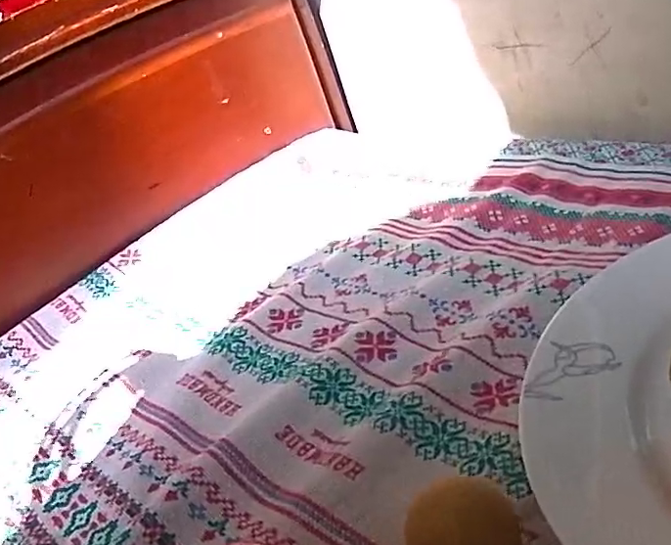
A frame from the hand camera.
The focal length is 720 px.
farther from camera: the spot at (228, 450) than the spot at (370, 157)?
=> Nope.
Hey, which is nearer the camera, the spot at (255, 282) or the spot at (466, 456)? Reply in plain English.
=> The spot at (466, 456) is closest.
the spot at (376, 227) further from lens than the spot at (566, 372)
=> Yep.
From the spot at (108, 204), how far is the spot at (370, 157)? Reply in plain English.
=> Somewhere around 16.0 cm.
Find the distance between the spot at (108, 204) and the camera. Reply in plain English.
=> That's 41.0 cm.
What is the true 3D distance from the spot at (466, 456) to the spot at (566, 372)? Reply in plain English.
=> Straight line: 3.9 cm.
